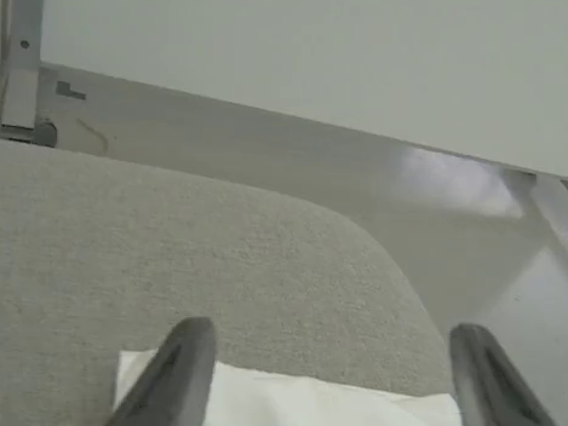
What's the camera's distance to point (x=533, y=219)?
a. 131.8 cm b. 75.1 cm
a
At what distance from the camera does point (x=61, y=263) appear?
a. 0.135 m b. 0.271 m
b
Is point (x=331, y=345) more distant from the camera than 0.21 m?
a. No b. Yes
b
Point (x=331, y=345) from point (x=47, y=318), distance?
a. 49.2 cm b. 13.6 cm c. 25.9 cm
b
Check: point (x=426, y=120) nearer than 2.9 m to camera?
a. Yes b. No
a
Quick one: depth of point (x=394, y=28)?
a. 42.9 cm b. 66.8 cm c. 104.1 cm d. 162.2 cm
c
